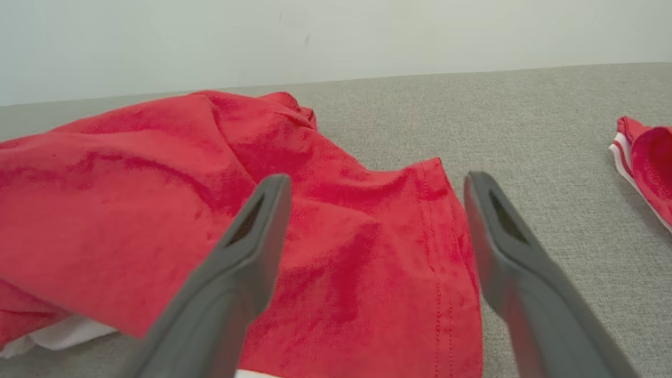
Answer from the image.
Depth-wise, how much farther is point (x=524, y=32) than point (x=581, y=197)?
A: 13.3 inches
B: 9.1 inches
A
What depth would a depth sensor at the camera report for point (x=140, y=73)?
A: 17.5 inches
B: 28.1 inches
B
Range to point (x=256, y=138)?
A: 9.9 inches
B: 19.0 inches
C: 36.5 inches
A
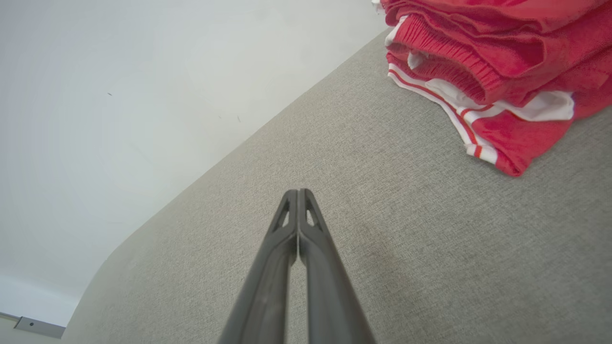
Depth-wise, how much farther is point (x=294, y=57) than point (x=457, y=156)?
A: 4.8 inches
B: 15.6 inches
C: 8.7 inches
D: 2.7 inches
B
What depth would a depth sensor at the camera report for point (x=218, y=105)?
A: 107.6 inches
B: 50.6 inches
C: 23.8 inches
C
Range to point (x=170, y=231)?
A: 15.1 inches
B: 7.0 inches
A
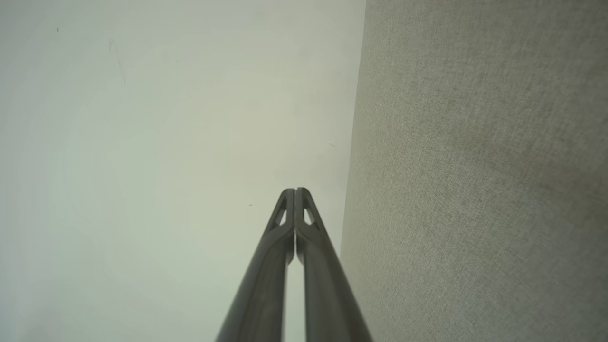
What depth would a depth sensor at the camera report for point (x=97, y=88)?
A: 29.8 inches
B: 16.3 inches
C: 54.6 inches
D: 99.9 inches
B
